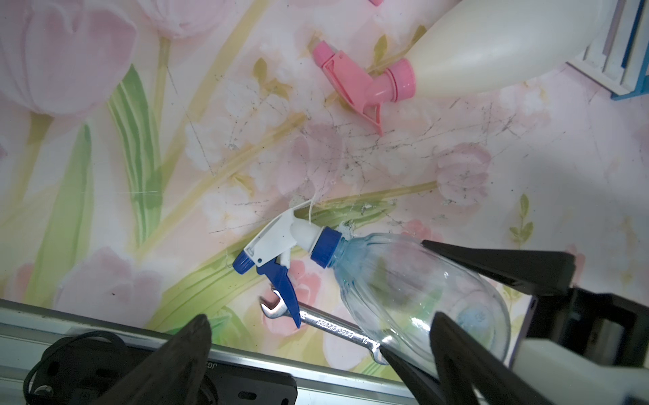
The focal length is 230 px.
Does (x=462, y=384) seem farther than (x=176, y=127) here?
No

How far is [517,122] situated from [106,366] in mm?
442

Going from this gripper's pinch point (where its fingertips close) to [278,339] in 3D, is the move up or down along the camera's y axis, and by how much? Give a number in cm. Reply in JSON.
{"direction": "down", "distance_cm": 7.4}

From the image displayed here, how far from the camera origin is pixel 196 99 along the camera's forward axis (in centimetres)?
18.7

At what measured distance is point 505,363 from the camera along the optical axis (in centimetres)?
15.2

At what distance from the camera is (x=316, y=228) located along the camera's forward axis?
181mm

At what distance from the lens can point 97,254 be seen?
17.9 cm

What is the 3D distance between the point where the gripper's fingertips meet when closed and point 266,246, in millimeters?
103

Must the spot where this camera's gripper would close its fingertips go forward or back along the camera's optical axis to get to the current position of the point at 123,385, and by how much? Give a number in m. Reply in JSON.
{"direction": "back", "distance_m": 0.034}

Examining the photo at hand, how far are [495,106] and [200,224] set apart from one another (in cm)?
32.0

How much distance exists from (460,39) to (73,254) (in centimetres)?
33.5

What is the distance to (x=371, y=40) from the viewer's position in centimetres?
21.5

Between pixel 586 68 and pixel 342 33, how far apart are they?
0.931 feet

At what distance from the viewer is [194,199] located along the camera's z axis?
0.627 ft

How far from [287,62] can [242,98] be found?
0.05 meters

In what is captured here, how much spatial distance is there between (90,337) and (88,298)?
0.03 m

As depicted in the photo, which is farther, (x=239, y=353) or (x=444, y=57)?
(x=239, y=353)

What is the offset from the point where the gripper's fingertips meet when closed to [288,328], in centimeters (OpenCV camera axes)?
(-3.0, 6.6, 11.9)

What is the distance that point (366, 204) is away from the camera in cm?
22.3

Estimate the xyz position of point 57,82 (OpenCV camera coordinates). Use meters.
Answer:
(-0.193, -0.079, 0.167)

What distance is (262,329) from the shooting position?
0.21 metres

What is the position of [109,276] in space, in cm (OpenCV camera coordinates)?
(-16.8, 5.9, 18.2)

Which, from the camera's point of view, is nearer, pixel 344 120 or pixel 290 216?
pixel 290 216

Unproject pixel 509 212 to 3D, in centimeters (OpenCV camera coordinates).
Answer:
(21.8, 1.7, 26.1)

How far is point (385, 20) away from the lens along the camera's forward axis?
0.711 ft
